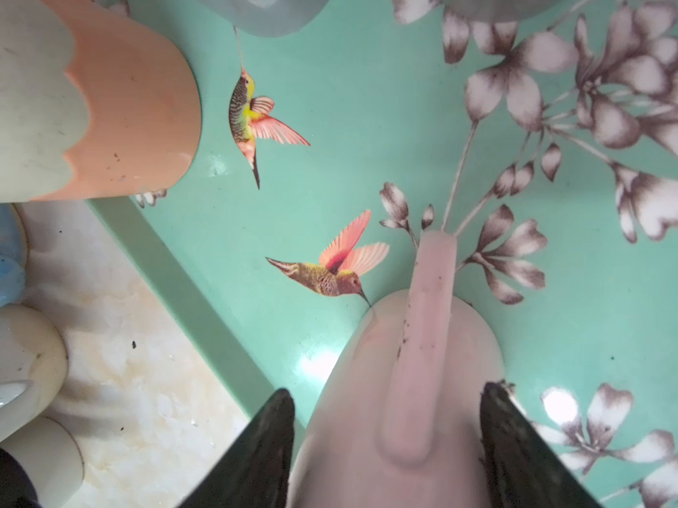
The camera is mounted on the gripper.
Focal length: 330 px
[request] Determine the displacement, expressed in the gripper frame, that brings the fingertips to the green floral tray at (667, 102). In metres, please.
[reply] Right: 0.119 metres, then up: 0.067 metres, then forward: 0.077 metres.
